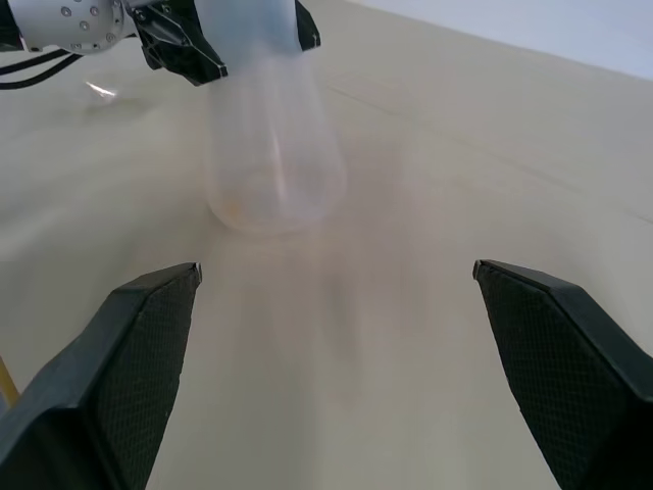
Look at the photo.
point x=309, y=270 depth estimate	27.8 cm
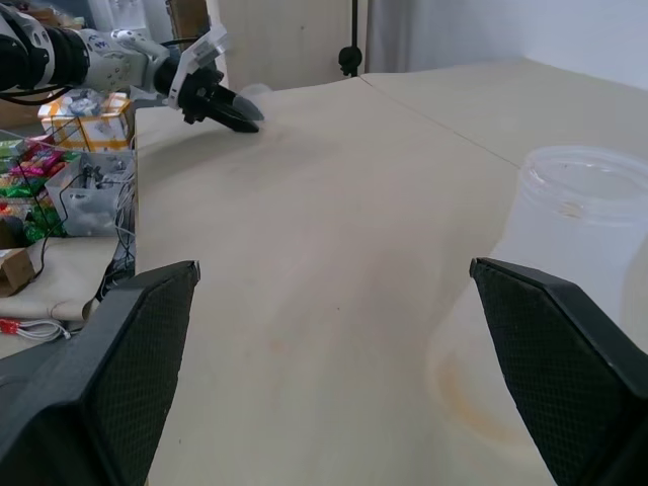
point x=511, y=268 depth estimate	9.0 cm
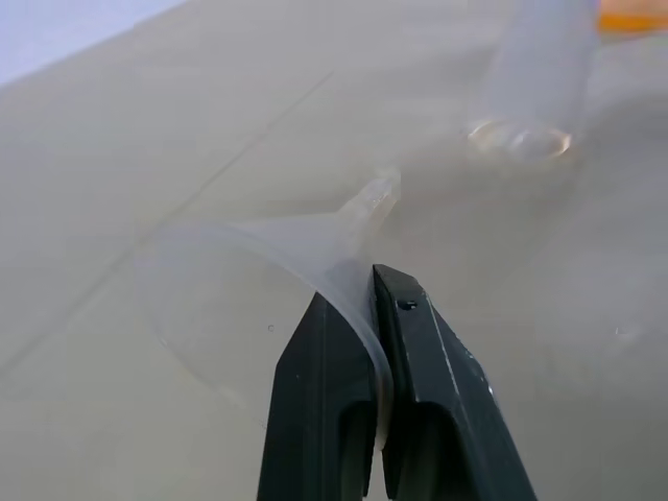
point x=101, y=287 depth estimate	24.3 cm
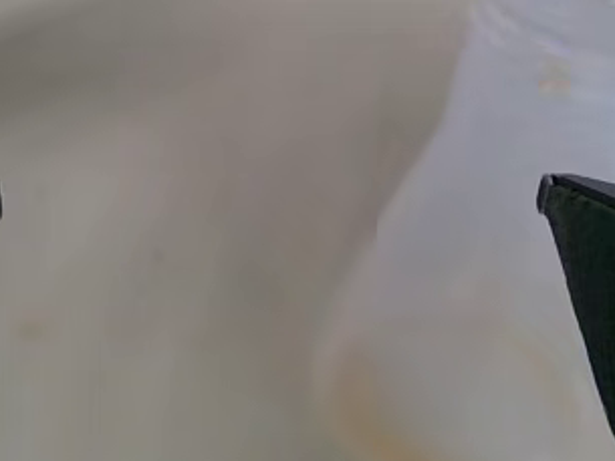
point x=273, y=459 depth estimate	23.3 cm
